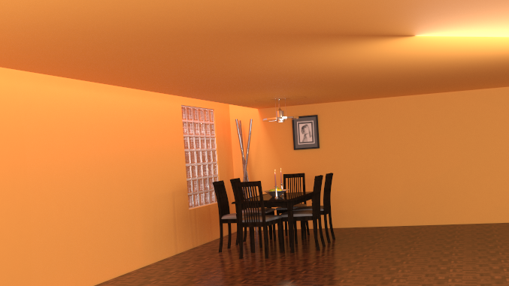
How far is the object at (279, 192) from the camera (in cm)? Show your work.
Opposite edges: (263, 192), (287, 193)
Real size ≈ 27.6 cm
Size in pixels = √((287 − 263)² + (193 − 192)²) = 24 px
Focal length ≈ 670 px
Depth = focal length × real size / size in pixels = 670 × 27.6 / 24 = 770.5 cm
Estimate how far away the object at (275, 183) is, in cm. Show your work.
Opposite edges: (275, 169), (276, 198)
Real size ≈ 31.9 cm
Size in pixels = √((276 − 275)² + (198 − 169)²) = 29 px
Depth = focal length × real size / size in pixels = 670 × 31.9 / 29 = 737.0 cm
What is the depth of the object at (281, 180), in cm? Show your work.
Opposite edges: (280, 167), (284, 191)
Real size ≈ 28.4 cm
Size in pixels = √((284 − 280)² + (191 − 167)²) = 24 px
Depth = focal length × real size / size in pixels = 670 × 28.4 / 24 = 792.8 cm
